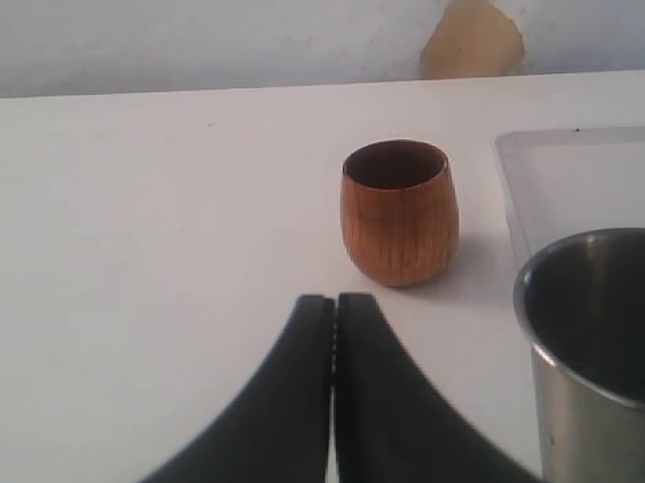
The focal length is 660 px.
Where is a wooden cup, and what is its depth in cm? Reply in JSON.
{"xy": [395, 212], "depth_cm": 38.2}
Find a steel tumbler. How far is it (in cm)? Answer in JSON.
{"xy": [640, 360], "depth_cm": 28.2}
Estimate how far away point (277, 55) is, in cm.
77.0
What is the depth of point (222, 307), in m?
0.42
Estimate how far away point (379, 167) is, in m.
0.43
